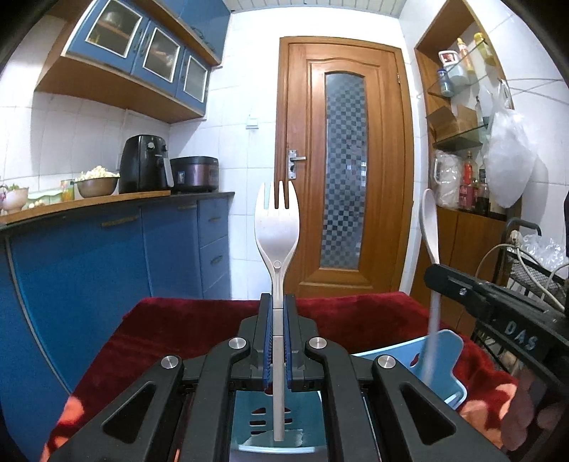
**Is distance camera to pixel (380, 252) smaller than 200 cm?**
yep

